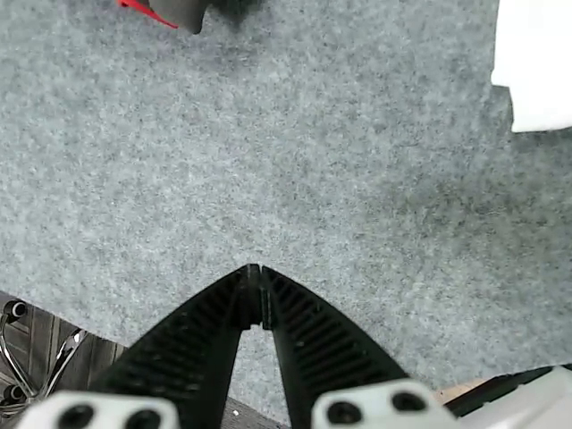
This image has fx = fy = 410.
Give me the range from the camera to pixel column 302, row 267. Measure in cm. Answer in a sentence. The range from the camera to pixel column 302, row 267 is 18.8 cm.
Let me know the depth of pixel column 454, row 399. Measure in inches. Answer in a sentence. The camera is separated from pixel column 454, row 399 by 6.9 in.
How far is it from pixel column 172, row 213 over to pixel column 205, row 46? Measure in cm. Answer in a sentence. The actual distance between pixel column 172, row 213 and pixel column 205, row 46 is close to 8.0 cm.
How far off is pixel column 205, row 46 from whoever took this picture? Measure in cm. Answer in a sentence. The camera sees pixel column 205, row 46 at a depth of 17.9 cm.
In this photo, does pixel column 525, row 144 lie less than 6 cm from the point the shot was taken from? No
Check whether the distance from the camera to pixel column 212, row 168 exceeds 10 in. No
